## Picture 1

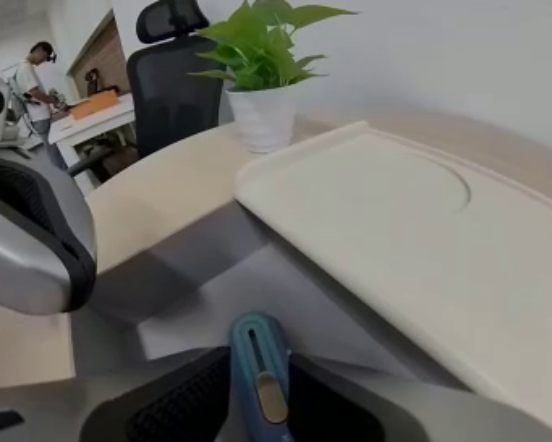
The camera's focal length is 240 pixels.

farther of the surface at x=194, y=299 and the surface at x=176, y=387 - the surface at x=194, y=299
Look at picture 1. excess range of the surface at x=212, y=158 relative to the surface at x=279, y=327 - 10.3 inches
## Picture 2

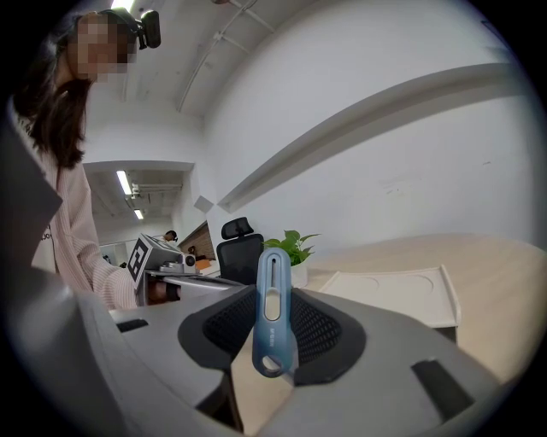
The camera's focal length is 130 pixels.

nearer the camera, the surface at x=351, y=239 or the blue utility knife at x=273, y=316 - the blue utility knife at x=273, y=316
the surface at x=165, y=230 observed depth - 170.9 inches
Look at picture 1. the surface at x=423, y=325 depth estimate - 3.0 inches
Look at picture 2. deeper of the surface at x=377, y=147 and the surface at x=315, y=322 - the surface at x=377, y=147
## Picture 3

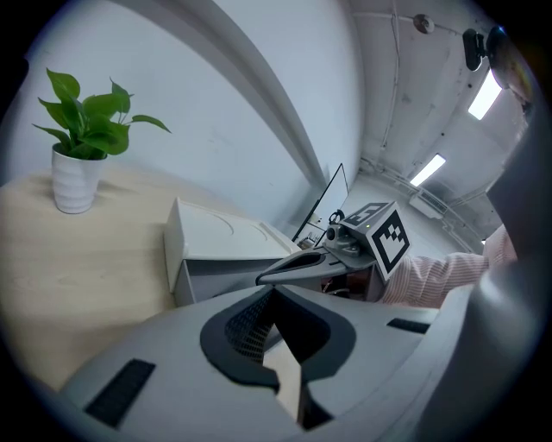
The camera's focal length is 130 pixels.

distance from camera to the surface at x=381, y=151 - 92.4 inches
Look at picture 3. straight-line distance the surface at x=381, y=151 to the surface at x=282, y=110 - 118.4 inches
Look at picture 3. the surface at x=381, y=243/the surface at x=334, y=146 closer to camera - the surface at x=381, y=243
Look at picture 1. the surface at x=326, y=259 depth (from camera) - 4.2 inches
